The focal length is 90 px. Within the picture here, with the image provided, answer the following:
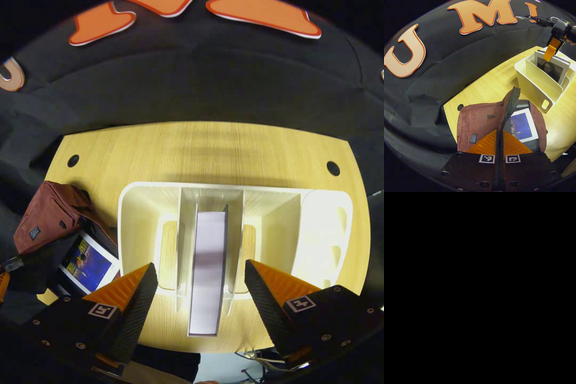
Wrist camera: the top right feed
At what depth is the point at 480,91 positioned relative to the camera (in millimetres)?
566

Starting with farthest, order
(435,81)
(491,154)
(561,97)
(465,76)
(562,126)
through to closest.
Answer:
(465,76), (435,81), (561,97), (562,126), (491,154)

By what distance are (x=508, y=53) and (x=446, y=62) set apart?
17.61 inches

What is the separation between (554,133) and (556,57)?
15.14 inches

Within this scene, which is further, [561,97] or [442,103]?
[442,103]

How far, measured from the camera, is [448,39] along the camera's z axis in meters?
0.295

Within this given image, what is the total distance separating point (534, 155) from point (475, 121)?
1.029ft

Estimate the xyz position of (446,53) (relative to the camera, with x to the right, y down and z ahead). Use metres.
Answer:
(-0.175, -0.235, 0.352)

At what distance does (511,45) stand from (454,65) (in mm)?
430

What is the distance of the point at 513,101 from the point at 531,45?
32.88 inches

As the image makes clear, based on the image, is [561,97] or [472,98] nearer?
[561,97]

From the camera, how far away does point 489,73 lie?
0.623m

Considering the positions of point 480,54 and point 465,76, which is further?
point 465,76

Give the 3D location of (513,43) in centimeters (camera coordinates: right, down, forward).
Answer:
(22.1, -44.8, 48.2)

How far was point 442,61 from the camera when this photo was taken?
1.234 feet

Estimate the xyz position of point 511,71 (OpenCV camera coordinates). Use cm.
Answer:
(21.8, -20.0, 55.3)

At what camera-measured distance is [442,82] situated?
478mm

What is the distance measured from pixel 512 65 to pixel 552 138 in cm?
60.8

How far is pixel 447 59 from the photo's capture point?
0.384m

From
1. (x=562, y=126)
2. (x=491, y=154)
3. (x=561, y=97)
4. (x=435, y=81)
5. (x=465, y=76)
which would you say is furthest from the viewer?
(x=465, y=76)

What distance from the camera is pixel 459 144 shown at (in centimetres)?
28.8

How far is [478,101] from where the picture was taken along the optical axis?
53.6cm

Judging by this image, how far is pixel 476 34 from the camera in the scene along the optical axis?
331 millimetres
